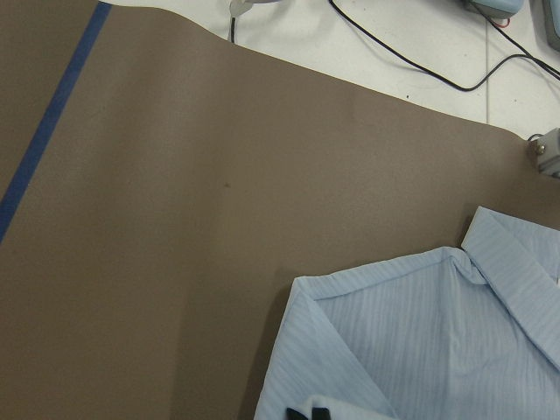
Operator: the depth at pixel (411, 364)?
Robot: roughly 10 in
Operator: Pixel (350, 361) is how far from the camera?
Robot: roughly 10 in
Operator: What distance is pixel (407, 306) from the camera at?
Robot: roughly 11 in
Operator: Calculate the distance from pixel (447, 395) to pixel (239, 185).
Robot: roughly 8 in
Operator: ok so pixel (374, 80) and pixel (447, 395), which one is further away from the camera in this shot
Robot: pixel (374, 80)
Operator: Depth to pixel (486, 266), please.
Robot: roughly 12 in
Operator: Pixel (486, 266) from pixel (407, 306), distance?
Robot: roughly 3 in
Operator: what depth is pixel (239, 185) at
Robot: roughly 11 in
